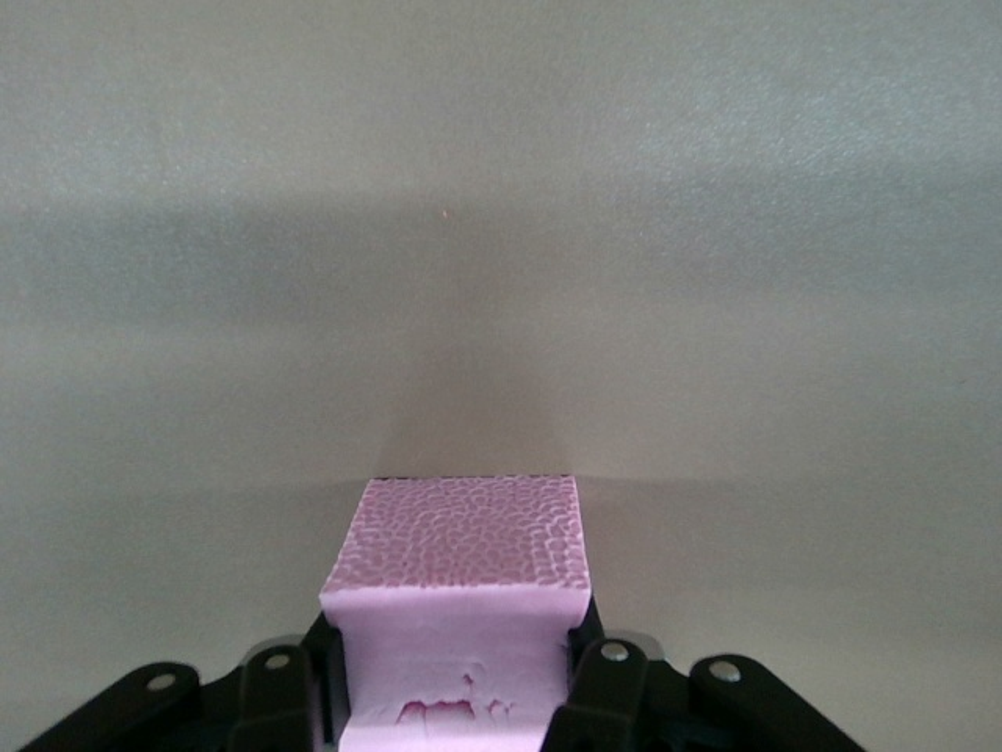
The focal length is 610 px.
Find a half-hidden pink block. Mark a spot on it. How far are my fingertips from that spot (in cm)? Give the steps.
Where the fingertips would meet: pixel (464, 599), depth ~ 16.4 cm
Half-hidden pink block: pixel (457, 588), depth ~ 12.5 cm
Forward = object depth - fingertip depth = 12.5 - 16.4 = -3.9 cm
Right of the fingertips ~ 0.1 cm
Down from the fingertips ~ -1.6 cm
Straight-line distance = sqrt(forward**2 + right**2 + down**2) = sqrt((-3.9)**2 + 0.1**2 + (-1.6)**2) = 4.2 cm
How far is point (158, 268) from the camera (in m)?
0.165
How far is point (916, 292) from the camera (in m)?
0.161
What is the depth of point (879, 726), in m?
0.201
